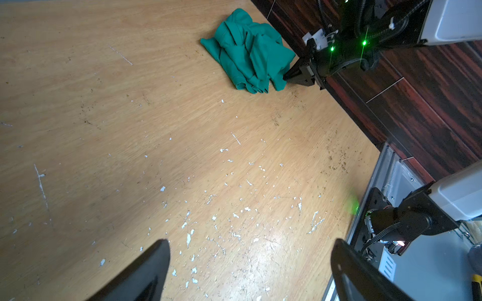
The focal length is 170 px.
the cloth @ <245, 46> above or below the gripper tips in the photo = above
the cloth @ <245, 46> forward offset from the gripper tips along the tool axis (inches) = 16.3
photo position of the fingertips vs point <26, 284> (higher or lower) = higher
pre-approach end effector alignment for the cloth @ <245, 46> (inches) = right by 0.3, up by 4.6
